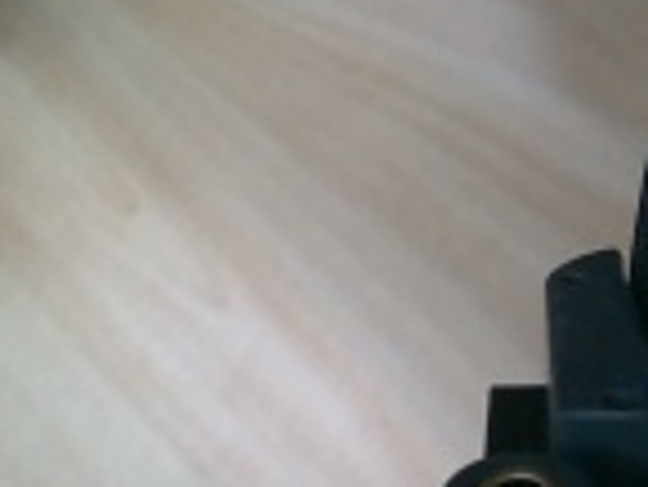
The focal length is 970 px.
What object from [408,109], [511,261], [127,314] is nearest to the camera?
[511,261]

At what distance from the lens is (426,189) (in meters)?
0.300

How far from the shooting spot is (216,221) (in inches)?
12.92

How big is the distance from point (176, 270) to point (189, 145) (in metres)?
0.042

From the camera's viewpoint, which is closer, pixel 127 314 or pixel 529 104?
pixel 529 104

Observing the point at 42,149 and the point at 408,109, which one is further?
the point at 42,149

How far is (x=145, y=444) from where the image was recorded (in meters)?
0.318

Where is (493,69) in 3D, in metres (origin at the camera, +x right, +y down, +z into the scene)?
(0.053, -0.054, 0.301)

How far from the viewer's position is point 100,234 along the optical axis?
0.346 metres

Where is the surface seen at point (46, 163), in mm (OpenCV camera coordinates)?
(-90, -27, 363)

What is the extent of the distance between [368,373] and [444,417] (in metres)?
0.028

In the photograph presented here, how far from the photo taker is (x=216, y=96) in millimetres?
341

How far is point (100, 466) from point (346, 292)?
3.69 inches

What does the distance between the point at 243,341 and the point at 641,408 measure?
0.795 ft

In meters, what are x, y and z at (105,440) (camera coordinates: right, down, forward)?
(-0.065, 0.061, 0.324)

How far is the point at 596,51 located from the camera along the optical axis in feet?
0.943

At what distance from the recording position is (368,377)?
29.2cm

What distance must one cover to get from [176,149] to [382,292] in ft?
0.298

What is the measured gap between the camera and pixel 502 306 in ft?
0.918

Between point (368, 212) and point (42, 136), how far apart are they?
0.127m

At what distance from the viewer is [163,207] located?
0.338 meters

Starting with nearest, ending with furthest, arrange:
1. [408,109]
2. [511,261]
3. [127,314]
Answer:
[511,261] → [408,109] → [127,314]
